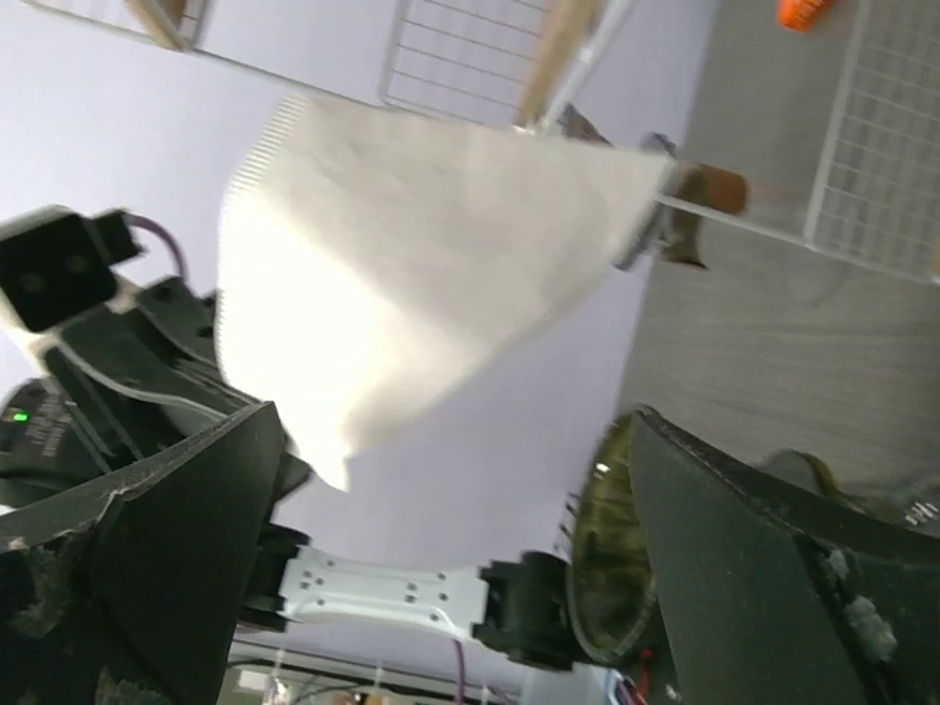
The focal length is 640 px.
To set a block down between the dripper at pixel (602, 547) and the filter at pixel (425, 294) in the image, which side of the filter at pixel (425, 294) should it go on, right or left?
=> right
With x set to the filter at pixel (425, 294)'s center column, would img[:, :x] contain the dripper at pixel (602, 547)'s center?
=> no
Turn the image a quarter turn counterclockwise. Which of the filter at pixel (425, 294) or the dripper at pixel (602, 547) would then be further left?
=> the filter
